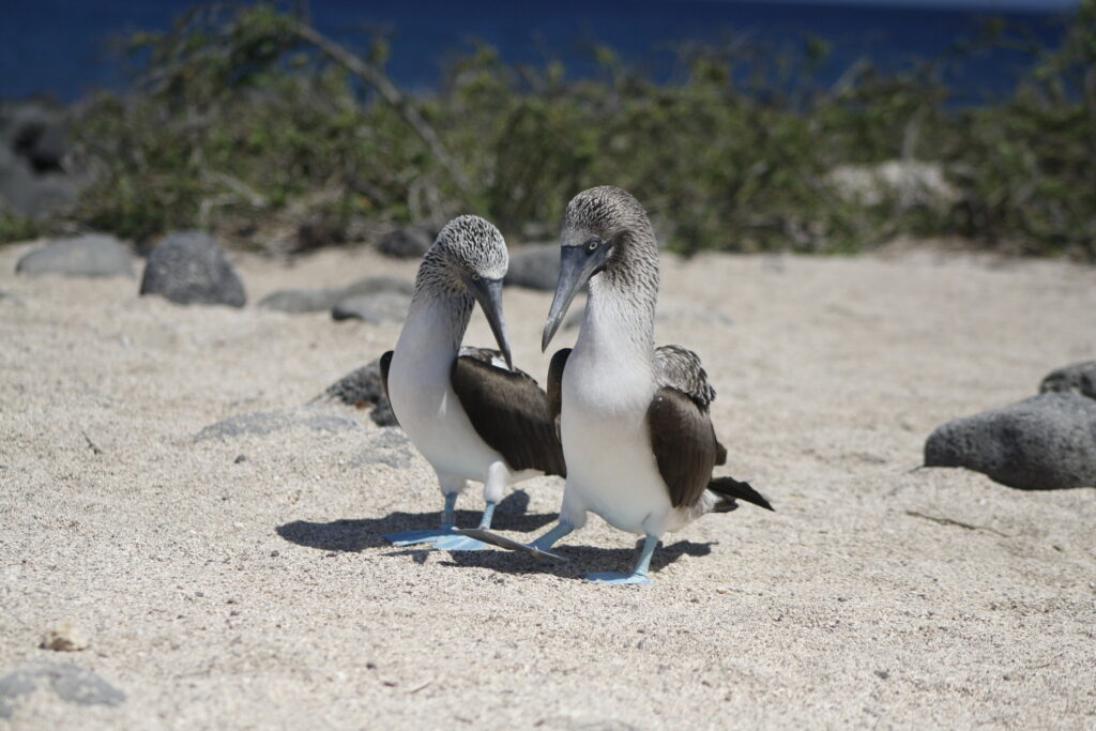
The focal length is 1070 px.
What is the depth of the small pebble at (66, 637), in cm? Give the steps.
Endpoints: (40, 641), (87, 641)
Actual size ~ 12.7 cm
Apparent size = 87 - 40 = 47 px
Depth = focal length * actual size / apparent size = 1070 * 12.7 / 47 = 289.1 cm
